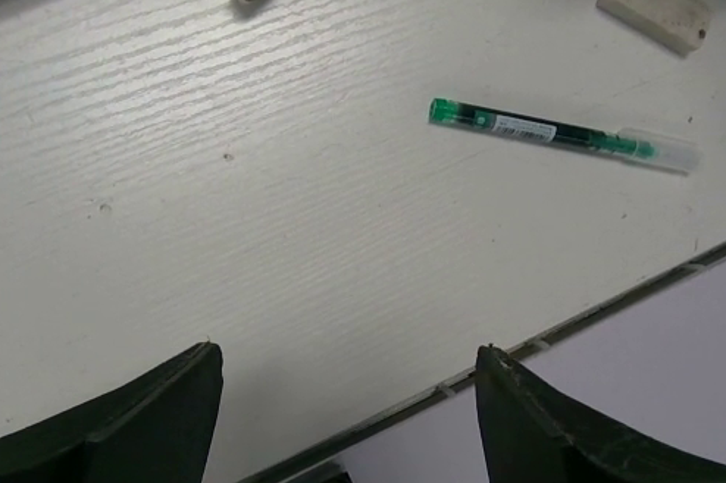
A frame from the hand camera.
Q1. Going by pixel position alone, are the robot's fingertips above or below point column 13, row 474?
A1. Above

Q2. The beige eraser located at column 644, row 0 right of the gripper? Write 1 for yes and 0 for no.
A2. 1

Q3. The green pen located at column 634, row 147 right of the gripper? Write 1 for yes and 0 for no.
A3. 1

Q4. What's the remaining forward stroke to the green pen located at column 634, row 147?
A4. Approx. 14.9 cm

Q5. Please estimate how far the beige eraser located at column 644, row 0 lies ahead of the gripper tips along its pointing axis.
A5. Approx. 19.1 cm

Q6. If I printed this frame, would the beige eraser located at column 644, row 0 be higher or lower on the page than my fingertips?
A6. Higher

